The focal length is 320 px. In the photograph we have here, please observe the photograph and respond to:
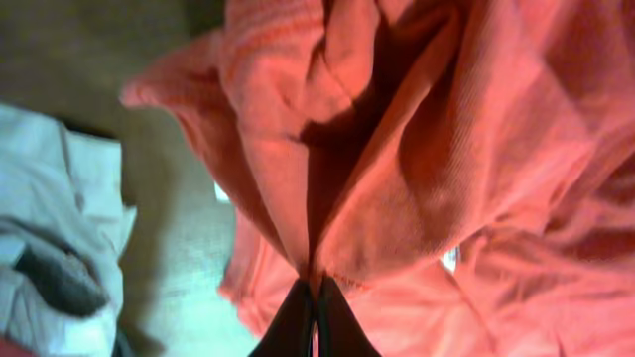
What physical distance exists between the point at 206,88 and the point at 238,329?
0.677 ft

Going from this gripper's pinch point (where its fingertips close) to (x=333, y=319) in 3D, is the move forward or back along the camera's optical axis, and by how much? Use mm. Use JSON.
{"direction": "back", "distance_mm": 28}

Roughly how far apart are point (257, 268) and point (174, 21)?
166 mm

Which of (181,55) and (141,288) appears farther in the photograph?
(141,288)

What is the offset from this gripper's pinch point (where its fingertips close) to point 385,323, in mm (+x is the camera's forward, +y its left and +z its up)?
(166, -55, -84)

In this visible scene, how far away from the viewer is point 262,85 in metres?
0.156

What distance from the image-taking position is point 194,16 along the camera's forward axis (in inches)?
6.66

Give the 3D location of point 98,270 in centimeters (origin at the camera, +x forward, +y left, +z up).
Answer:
(19.8, 13.7, -5.7)

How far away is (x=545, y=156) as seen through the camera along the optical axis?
0.175 metres

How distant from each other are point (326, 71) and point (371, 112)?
3.4 centimetres

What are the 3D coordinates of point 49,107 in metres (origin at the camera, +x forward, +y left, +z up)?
(0.193, 0.163, 0.043)

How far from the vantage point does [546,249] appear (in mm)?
219

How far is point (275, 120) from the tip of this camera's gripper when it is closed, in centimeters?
9.2

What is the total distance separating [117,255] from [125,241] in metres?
0.011

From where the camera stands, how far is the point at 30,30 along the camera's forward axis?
6.86 inches

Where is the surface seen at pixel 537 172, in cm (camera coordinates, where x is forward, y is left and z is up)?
(17.8, -12.2, 0.4)

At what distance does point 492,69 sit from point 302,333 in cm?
15.0

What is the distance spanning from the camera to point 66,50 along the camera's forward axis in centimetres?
17.8

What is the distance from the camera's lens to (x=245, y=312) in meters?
0.253

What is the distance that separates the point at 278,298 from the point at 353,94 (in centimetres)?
16.6

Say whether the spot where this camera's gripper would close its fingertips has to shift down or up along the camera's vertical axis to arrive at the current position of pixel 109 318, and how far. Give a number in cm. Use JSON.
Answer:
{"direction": "down", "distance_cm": 5.0}

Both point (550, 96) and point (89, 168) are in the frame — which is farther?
point (89, 168)

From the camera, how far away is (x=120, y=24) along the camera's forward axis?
0.563ft

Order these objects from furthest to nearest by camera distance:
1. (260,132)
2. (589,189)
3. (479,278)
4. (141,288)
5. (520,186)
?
(141,288) > (479,278) > (589,189) > (520,186) > (260,132)

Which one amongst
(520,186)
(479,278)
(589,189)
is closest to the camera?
(520,186)

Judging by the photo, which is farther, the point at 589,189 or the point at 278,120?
the point at 589,189

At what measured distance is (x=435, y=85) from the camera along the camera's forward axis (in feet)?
0.545
